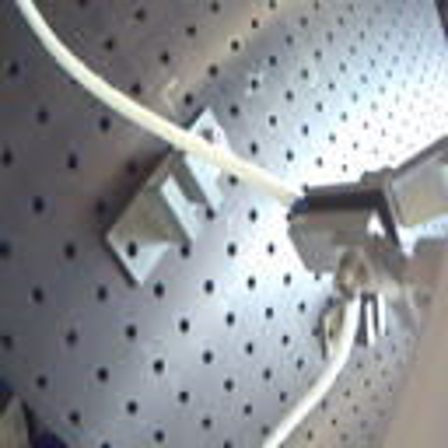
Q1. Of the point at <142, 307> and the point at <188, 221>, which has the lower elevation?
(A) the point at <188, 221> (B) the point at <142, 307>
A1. B

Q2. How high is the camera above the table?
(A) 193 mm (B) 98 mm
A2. A

